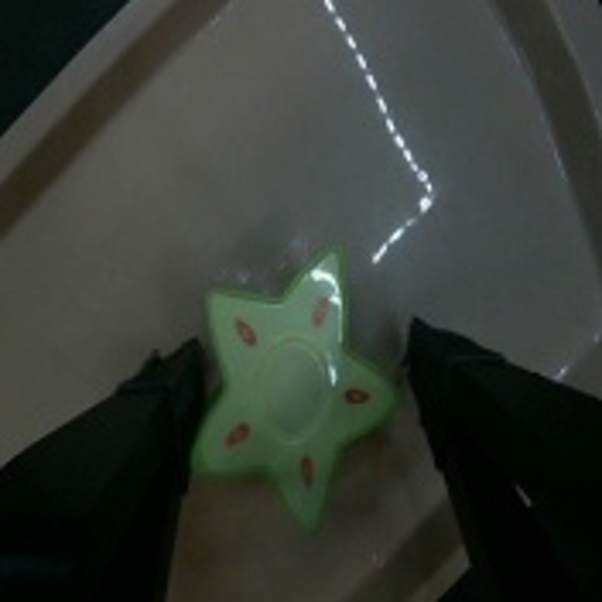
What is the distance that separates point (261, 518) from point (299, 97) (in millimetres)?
92

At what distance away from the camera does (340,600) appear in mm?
168

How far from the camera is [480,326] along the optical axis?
0.162 metres

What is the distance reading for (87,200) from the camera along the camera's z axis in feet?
0.454

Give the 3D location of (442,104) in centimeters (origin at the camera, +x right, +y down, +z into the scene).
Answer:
(4.0, -4.1, 15.2)

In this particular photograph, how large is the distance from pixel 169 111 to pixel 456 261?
87 millimetres

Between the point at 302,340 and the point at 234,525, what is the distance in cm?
5.6

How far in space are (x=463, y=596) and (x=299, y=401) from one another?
0.281 feet

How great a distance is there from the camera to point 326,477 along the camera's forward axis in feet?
0.439

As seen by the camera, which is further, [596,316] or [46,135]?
[596,316]

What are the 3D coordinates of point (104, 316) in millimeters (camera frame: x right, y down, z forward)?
(-53, 3, 143)

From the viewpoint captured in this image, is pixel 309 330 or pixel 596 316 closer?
pixel 309 330

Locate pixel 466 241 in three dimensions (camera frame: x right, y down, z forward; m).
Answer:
(0.048, -0.013, 0.157)

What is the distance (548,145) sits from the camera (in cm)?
15.8

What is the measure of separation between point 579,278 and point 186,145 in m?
0.119

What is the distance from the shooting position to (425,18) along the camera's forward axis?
5.83 inches

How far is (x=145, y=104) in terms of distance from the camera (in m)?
0.138

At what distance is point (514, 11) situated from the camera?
0.149 m

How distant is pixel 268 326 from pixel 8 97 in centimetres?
8.0

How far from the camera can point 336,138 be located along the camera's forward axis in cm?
14.8
